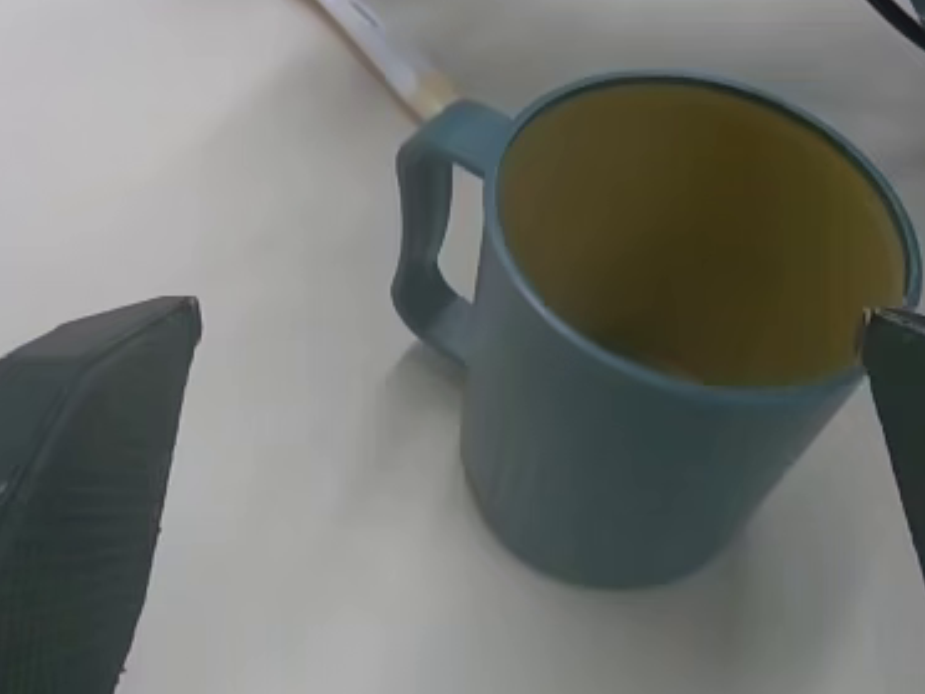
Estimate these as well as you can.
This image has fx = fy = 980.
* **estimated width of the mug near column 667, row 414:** 9.3 cm.
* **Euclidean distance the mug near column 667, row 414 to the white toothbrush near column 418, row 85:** 18.1 cm.
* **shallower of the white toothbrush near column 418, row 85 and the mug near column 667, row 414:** The mug.
